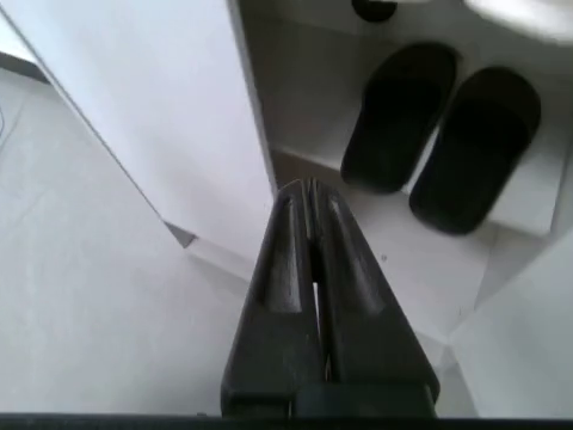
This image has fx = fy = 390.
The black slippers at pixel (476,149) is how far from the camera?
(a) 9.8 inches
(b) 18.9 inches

b

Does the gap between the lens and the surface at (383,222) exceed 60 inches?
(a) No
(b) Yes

a

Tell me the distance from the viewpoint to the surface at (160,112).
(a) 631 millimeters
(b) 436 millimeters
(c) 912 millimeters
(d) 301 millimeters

b

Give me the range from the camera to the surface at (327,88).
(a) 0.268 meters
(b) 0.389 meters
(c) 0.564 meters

c

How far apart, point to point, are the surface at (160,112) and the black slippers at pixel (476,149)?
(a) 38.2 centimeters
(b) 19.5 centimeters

a

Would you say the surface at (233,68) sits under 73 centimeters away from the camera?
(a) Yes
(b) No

a

